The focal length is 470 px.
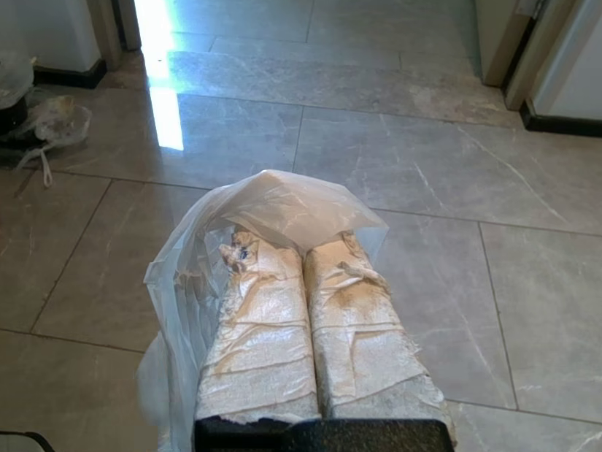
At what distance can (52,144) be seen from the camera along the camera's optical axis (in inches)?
41.18

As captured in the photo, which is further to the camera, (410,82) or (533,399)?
(410,82)

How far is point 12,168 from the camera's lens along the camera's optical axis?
3.454 ft

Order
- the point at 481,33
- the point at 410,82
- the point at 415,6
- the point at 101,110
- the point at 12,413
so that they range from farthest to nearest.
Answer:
1. the point at 415,6
2. the point at 481,33
3. the point at 410,82
4. the point at 101,110
5. the point at 12,413

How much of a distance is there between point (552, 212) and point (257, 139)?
700mm

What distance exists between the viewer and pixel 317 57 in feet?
4.96

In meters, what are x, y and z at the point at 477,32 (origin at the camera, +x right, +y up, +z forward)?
(0.595, 0.658, 1.658)

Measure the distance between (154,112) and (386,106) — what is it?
64.1cm

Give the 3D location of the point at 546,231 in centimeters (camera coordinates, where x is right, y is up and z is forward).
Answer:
(52.2, -1.1, 106.1)

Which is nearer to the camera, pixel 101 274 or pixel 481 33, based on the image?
pixel 101 274

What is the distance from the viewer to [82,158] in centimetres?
110.0

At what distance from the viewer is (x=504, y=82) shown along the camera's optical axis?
1.42 meters

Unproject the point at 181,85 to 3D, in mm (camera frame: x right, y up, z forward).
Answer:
(-352, 412, 1346)

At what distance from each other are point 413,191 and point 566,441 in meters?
0.56

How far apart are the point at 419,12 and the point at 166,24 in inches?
36.84

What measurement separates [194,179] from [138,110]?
328 mm

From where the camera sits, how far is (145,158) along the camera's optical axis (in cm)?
111.8

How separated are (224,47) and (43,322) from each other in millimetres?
1059

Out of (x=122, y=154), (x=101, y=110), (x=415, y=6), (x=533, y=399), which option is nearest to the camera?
(x=533, y=399)

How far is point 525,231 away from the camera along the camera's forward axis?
3.462 feet

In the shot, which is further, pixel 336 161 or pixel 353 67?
pixel 353 67

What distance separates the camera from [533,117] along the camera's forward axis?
4.229 feet

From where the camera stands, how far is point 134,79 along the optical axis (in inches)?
53.30
